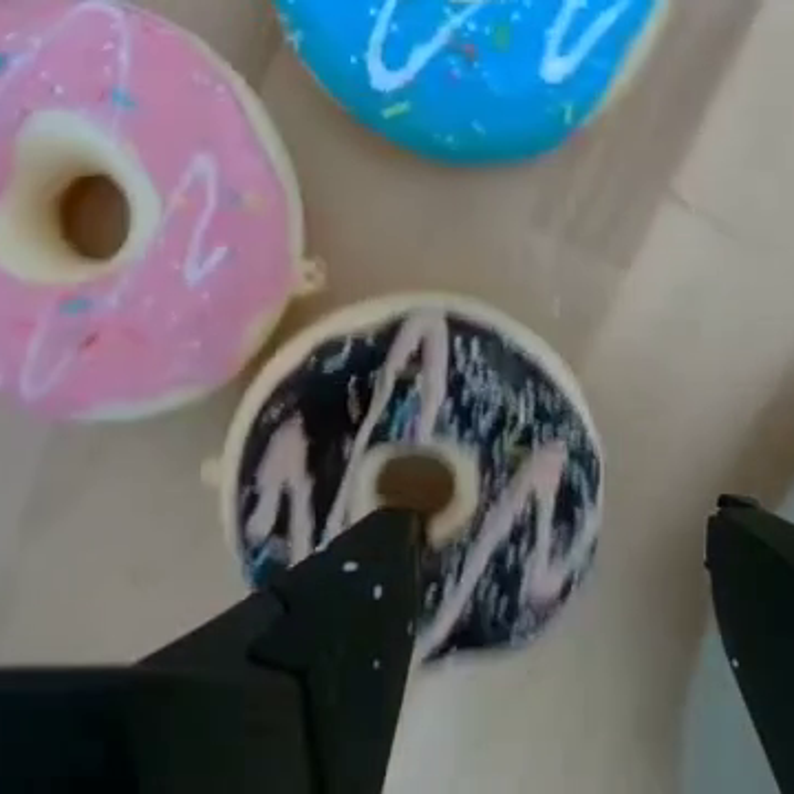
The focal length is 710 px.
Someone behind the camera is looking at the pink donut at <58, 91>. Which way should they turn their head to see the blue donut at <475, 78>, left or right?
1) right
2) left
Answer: 1)
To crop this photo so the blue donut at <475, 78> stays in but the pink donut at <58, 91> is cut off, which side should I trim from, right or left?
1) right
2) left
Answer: 2)
